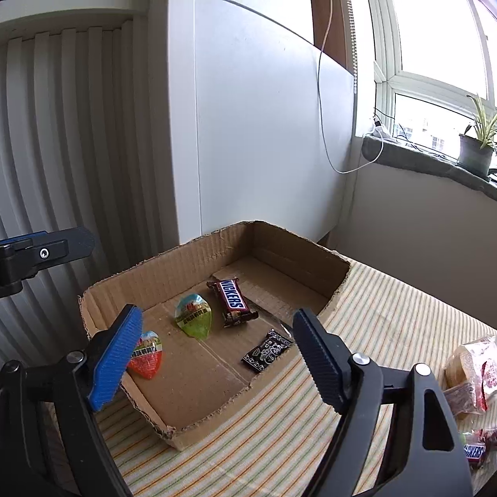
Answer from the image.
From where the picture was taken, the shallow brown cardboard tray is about 30.1cm away.
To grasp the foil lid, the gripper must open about 4.6cm.
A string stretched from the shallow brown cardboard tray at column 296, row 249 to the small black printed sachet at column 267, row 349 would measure 14.0cm.
